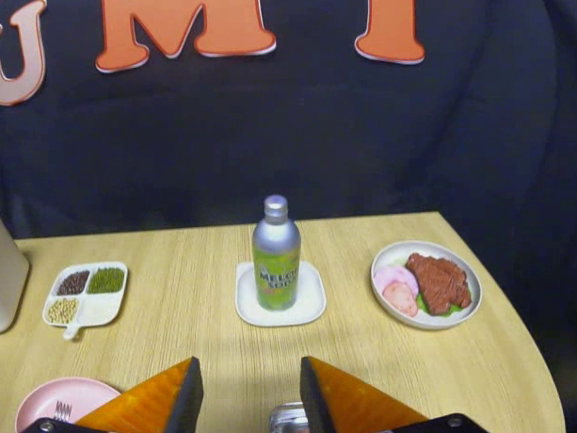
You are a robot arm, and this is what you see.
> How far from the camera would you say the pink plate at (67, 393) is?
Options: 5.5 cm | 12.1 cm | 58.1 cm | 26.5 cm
26.5 cm
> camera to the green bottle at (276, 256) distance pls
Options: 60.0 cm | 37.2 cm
37.2 cm
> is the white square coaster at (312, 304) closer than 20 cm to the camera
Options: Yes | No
No
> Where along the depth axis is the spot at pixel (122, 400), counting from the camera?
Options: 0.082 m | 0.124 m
0.082 m
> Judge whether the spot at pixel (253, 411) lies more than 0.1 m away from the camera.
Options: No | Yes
Yes
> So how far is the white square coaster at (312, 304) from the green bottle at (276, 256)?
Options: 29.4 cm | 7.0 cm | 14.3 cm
14.3 cm
